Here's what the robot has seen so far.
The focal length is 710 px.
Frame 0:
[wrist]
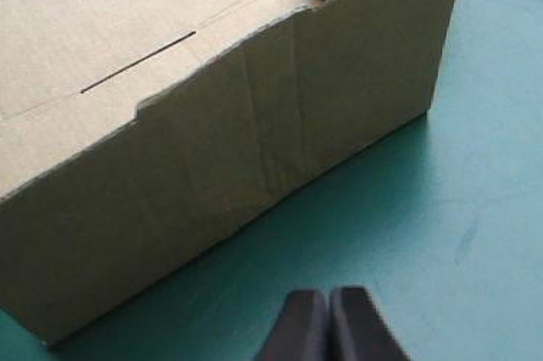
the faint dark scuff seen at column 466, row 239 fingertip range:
17 cm
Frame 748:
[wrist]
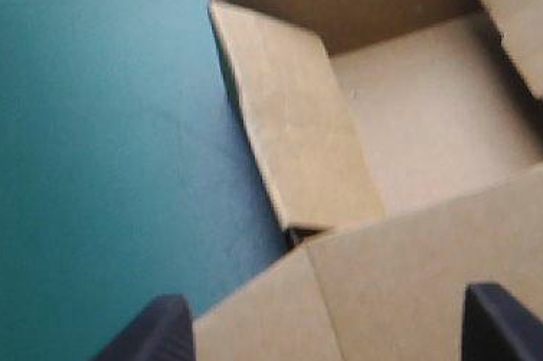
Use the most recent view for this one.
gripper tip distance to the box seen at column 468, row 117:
44 cm
